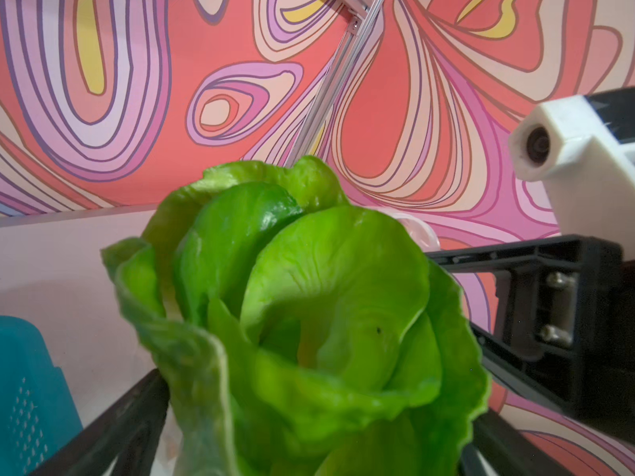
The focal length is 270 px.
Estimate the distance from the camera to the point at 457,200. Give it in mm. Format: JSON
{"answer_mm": 533}
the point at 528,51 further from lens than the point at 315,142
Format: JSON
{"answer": false}
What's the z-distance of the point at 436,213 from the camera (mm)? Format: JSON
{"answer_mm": 558}
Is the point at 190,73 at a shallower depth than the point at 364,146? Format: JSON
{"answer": true}
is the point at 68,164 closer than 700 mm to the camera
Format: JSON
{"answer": true}
